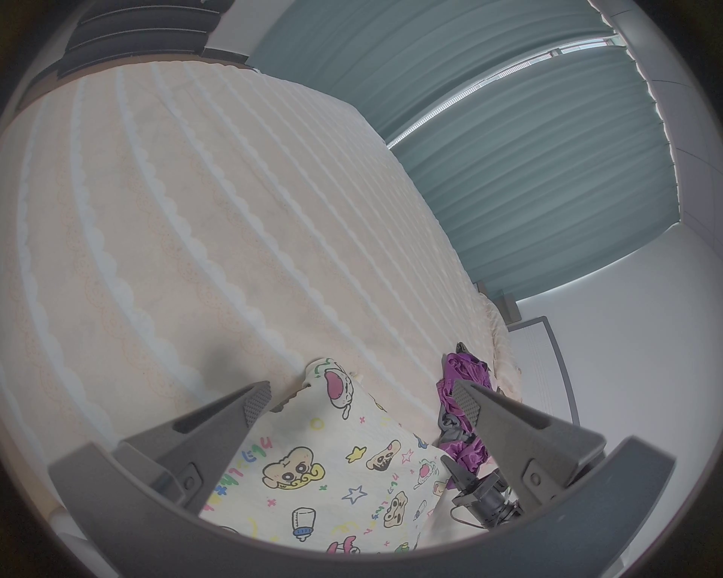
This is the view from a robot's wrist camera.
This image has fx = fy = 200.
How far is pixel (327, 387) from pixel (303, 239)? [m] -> Around 0.19 m.
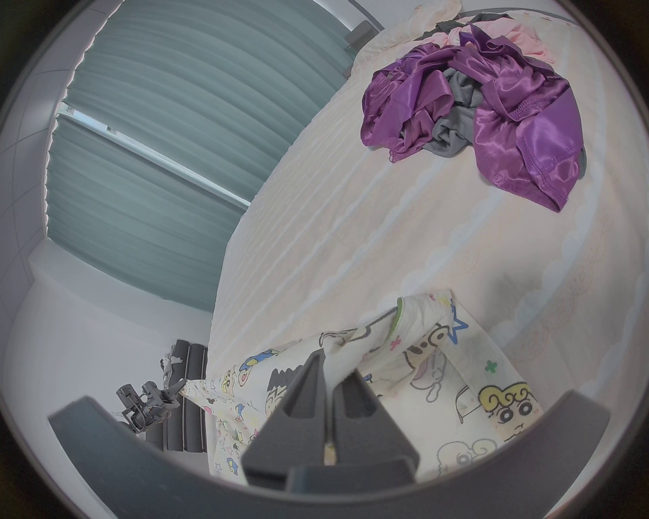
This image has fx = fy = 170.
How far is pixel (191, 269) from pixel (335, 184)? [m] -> Around 2.03 m.
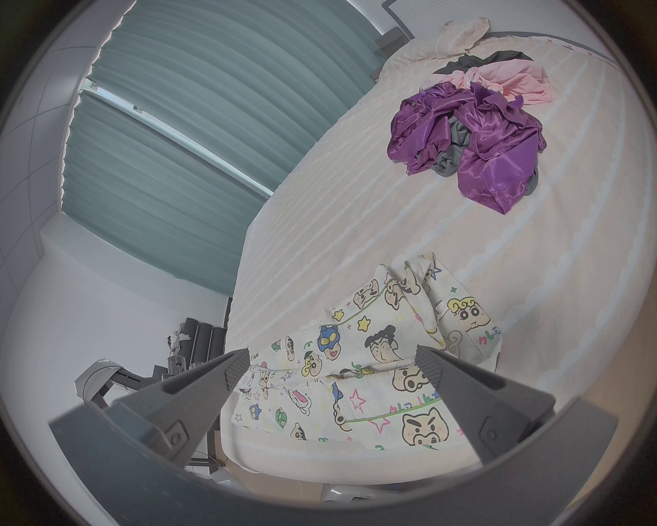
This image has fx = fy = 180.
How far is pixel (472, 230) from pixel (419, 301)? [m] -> Around 0.13 m.
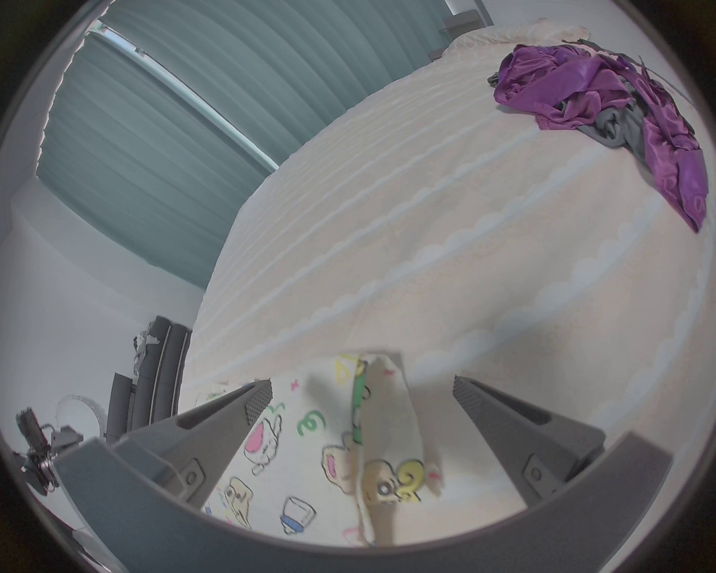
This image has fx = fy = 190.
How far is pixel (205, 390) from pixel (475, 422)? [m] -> Around 0.43 m.
